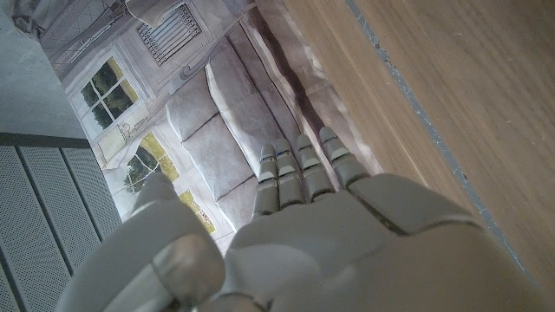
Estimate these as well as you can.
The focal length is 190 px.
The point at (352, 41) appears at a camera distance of 33.4 centimeters.
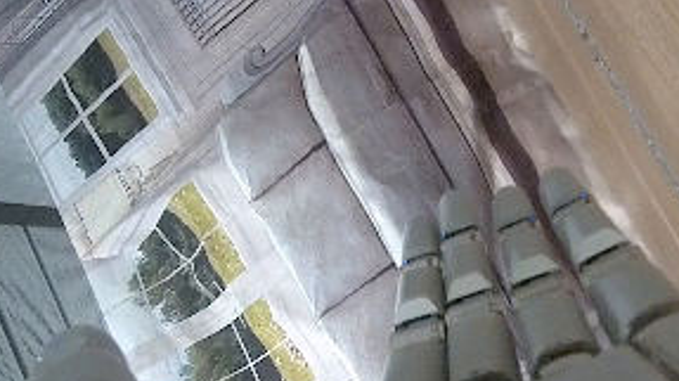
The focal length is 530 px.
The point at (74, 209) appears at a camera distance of 103.9 centimeters.
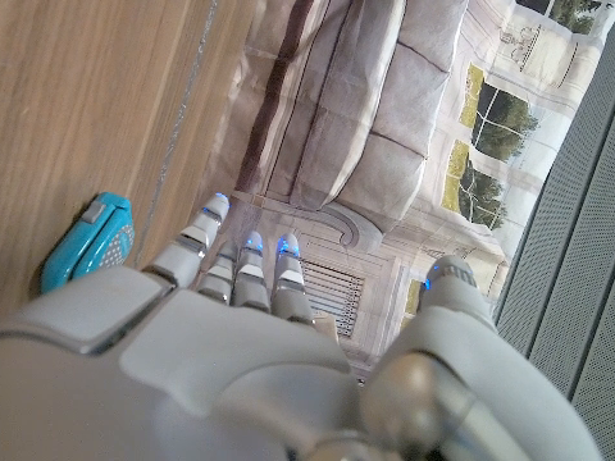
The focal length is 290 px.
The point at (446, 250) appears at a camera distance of 75.3 centimeters.
